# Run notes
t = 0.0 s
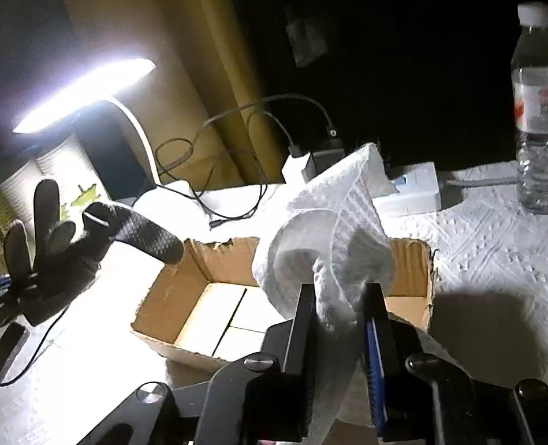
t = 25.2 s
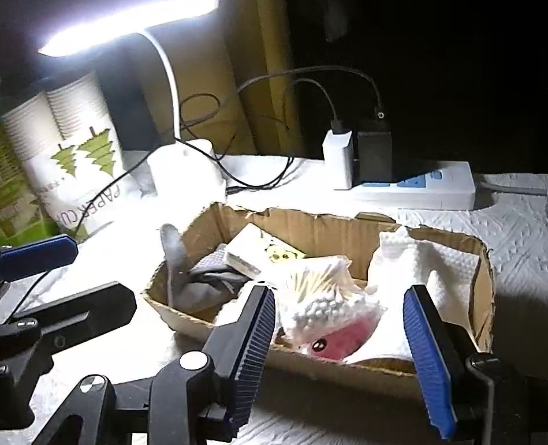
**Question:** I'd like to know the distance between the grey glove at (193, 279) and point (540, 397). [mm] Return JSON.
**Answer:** {"answer_mm": 286}

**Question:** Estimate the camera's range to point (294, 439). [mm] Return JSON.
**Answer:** {"answer_mm": 227}

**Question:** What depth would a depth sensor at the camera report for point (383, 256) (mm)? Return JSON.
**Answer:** {"answer_mm": 281}

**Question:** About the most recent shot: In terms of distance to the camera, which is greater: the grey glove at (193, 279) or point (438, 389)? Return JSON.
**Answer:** {"answer": "grey glove at (193, 279)"}

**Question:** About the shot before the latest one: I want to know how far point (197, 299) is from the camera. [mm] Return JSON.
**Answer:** {"answer_mm": 398}

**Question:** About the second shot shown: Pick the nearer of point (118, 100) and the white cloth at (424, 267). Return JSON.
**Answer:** {"answer": "white cloth at (424, 267)"}

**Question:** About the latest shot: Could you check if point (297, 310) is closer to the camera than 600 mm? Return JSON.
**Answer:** {"answer": true}

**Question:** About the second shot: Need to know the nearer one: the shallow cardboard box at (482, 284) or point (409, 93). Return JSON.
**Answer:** {"answer": "shallow cardboard box at (482, 284)"}

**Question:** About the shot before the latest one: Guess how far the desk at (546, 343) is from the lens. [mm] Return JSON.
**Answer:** {"answer_mm": 209}

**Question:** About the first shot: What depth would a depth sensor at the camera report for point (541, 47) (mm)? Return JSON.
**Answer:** {"answer_mm": 220}

